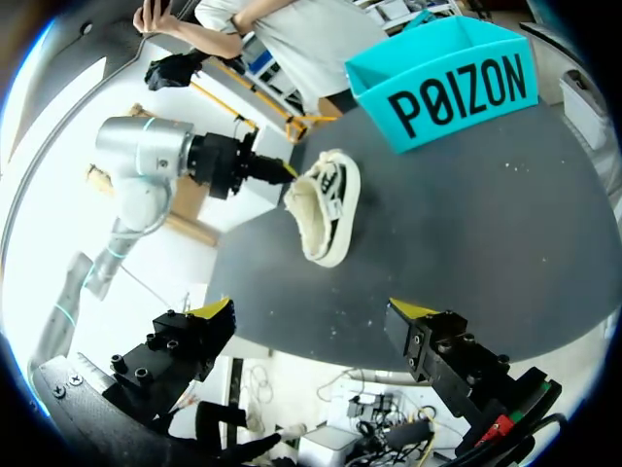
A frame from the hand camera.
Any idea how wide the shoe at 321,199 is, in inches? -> roughly 5.5in
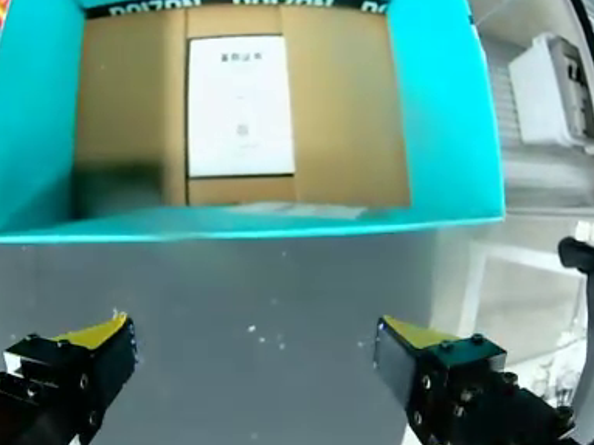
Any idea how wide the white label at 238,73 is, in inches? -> roughly 4.4in
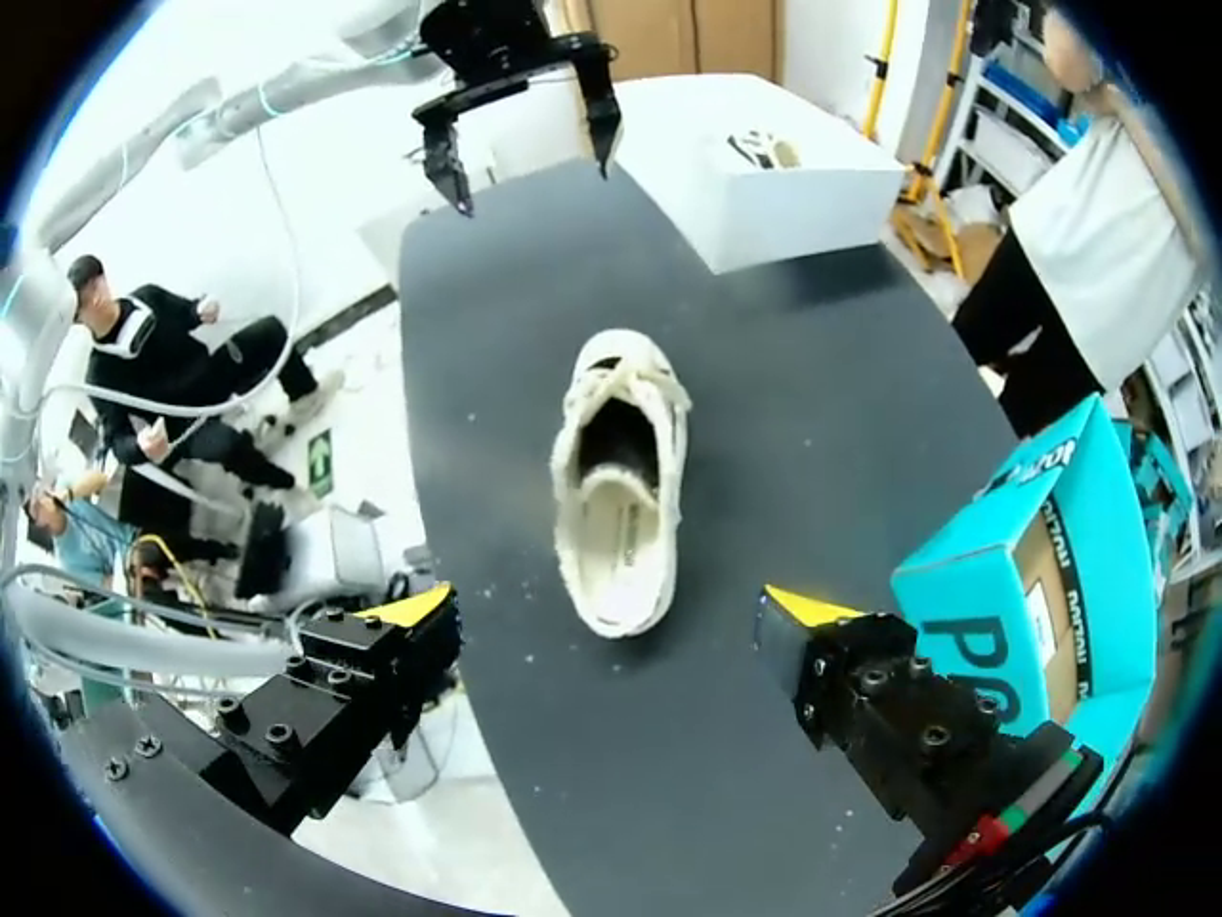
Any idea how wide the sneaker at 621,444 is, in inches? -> roughly 3.3in
